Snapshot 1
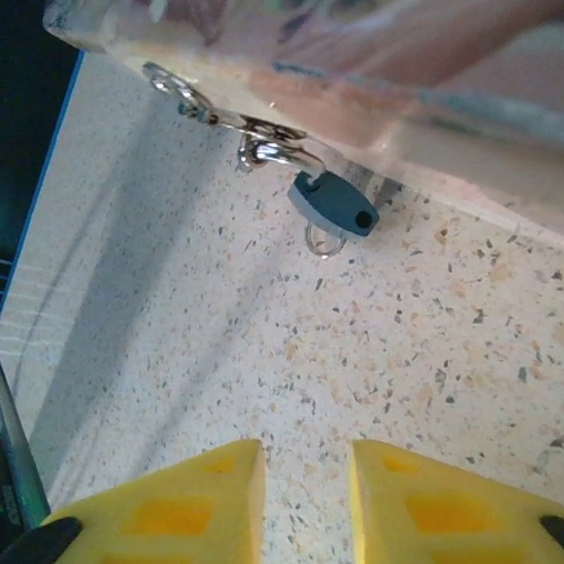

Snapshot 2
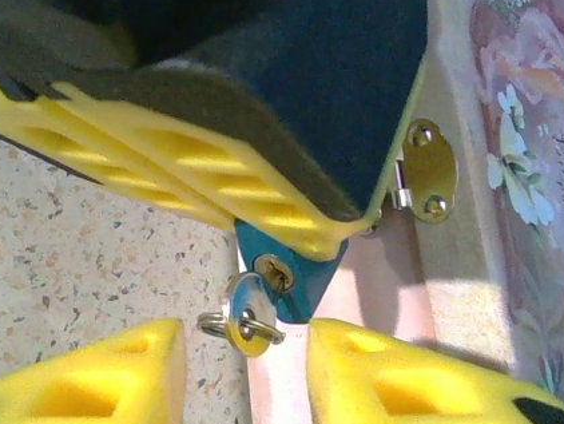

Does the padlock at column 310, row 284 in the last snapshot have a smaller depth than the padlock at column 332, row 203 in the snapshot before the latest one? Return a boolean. true
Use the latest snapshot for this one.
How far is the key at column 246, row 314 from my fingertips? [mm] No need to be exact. 5 millimeters
